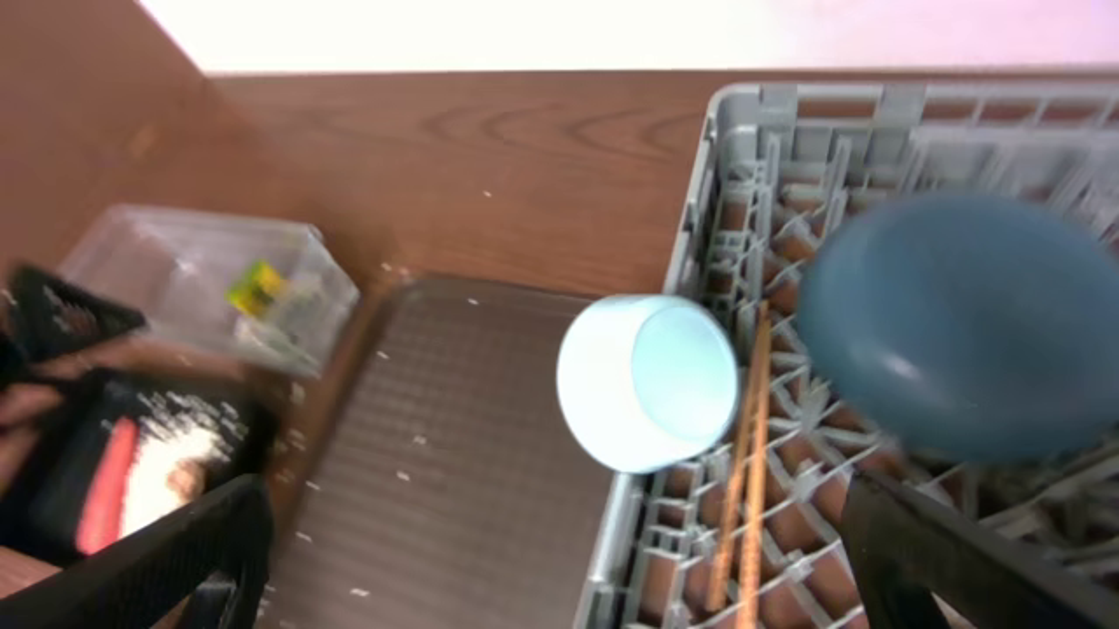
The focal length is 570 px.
The white bowl @ 647,369 and the chopstick @ 759,357 sit about seventeen centimetres from each other.
Comparing how far the white bowl @ 647,369 and the chopstick @ 759,357 are from the camera, the nearer is the white bowl.
From the image, the width of the white bowl @ 647,369 is estimated at eleven centimetres.
